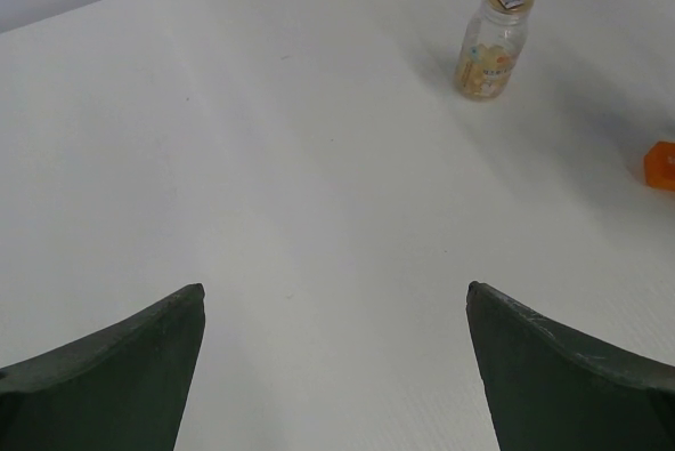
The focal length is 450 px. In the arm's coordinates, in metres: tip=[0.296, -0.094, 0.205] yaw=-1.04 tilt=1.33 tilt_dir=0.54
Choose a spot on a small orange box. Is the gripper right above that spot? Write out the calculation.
Small orange box: pixel (673, 166)
Spot straight below the gripper: (349, 380)
Error right in the image ≈ 0.276 m
Error up in the image ≈ 0.170 m
Image right, in the arm's axes = (cos(yaw), sin(yaw)) = (cos(-1.04), sin(-1.04)) = (0.506, -0.862)
Image up, in the arm's axes = (-sin(yaw), cos(yaw)) = (0.862, 0.506)
Move = error right × image right + error up × image up = 0.276 × (0.506, -0.862) + 0.170 × (0.862, 0.506) = (0.286, -0.152) m
Target = tip + move = (0.296, -0.094) + (0.286, -0.152) = (0.582, -0.246) m
Length of the move = √(0.286² + (-0.152)²) = 0.324 m
Lined up (within 0.02 m)? 0.324 ≥ 0.02, so no
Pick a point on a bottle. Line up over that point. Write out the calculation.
Bottle: pixel (495, 37)
Spot straight below the gripper: (349, 380)
Error right in the image ≈ 0.126 m
Error up in the image ≈ 0.264 m
Image right, in the arm's axes = (cos(yaw), sin(yaw)) = (cos(-1.04), sin(-1.04)) = (0.506, -0.862)
Image up, in the arm's axes = (-sin(yaw), cos(yaw)) = (0.862, 0.506)
Move = error right × image right + error up × image up = 0.126 × (0.506, -0.862) + 0.264 × (0.862, 0.506) = (0.291, 0.025) m
Target = tip + move = (0.296, -0.094) + (0.291, 0.025) = (0.587, -0.069) m
Length of the move = √(0.291² + 0.025²) = 0.292 m
Lined up before the move (within 0.02 m)? 0.292 ≥ 0.02, so no
